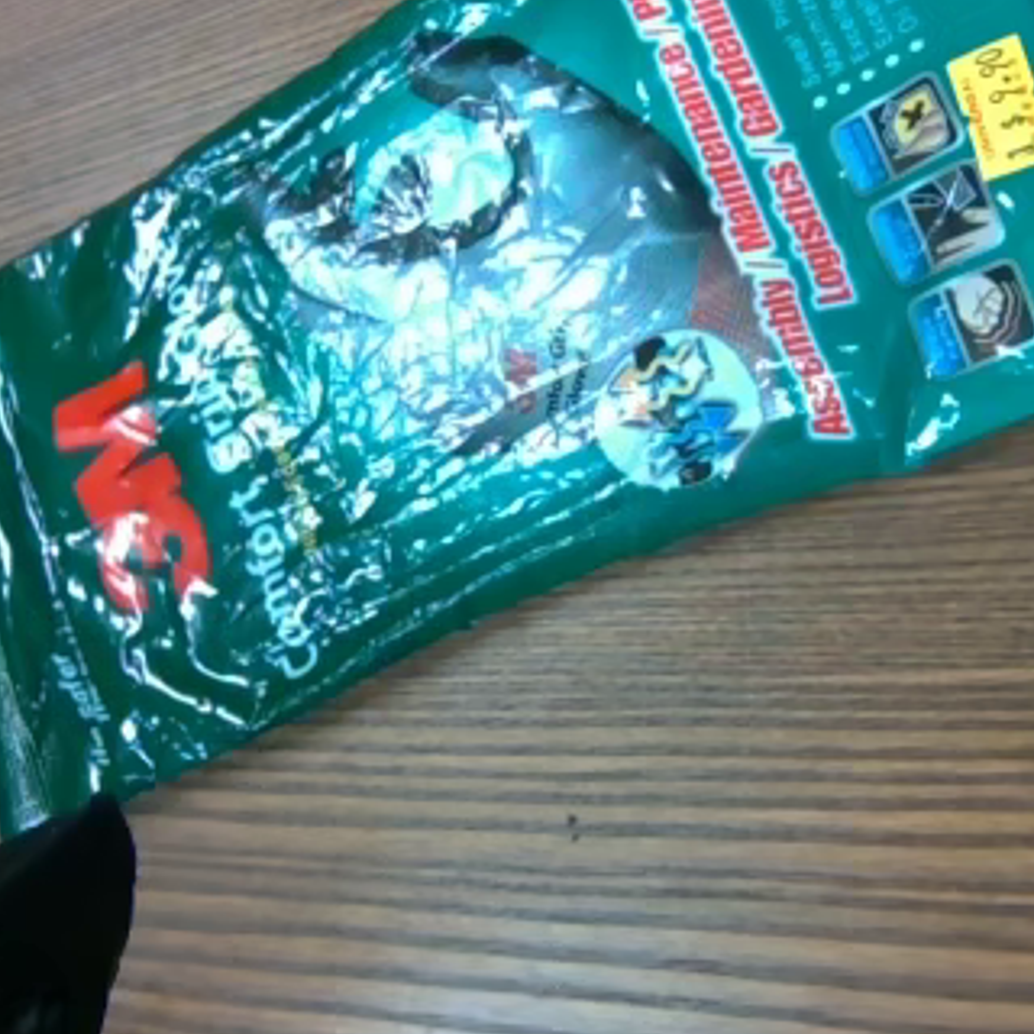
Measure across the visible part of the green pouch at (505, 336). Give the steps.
Actual size ≈ 12.5 cm
Opposite edges: (378, 21), (598, 563)
Size in the image = √((598 - 378)² + (563 - 21)²) = 585 px
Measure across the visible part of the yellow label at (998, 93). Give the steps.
Actual size ≈ 2.1 cm
Opposite edges: (983, 49), (1023, 168)
Size in the image = √((1023 - 983)² + (168 - 49)²) = 126 px
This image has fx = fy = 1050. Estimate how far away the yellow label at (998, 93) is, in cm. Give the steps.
Distance from the camera = focal length · actual size / size in the image = 1050 · 2.1 / 126 = 17.5 cm
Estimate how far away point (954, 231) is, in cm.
17.3
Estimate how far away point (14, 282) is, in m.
0.261
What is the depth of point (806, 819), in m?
0.198
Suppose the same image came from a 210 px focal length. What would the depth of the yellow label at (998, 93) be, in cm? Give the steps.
Distance from the camera = focal length · actual size / size in the image = 210 · 2.1 / 126 = 3.5 cm
